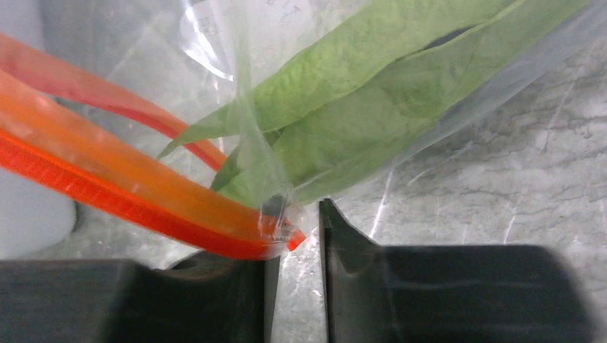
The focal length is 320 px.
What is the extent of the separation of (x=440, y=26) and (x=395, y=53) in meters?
0.03

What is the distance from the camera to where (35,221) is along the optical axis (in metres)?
0.28

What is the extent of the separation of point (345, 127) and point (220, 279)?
4.27 inches

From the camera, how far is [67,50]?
30.3cm

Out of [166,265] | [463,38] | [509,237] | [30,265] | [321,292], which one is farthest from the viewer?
[166,265]

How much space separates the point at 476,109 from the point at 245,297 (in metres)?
0.17

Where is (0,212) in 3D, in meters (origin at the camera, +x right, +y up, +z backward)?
(-0.232, -0.031, -0.252)

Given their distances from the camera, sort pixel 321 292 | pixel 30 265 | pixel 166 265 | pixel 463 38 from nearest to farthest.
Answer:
pixel 30 265
pixel 463 38
pixel 321 292
pixel 166 265

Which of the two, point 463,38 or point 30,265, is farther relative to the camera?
point 463,38

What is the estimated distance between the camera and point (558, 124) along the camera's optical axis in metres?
0.17

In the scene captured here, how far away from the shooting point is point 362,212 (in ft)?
0.72

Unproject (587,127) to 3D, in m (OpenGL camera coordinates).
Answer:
(0.155, 0.024, -0.170)

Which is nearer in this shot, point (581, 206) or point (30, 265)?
point (30, 265)

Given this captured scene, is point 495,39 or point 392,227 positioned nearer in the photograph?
point 495,39

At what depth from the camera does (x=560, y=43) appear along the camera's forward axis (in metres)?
0.17

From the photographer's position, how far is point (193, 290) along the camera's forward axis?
0.05m

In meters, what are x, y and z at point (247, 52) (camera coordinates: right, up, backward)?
(-0.041, 0.088, -0.238)

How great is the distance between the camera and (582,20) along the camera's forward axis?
166 millimetres

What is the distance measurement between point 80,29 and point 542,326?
377 millimetres

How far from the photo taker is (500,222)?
0.19 meters

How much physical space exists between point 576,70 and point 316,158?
151mm

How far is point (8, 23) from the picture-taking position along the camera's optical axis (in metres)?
0.27

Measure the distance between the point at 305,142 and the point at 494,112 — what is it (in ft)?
0.39
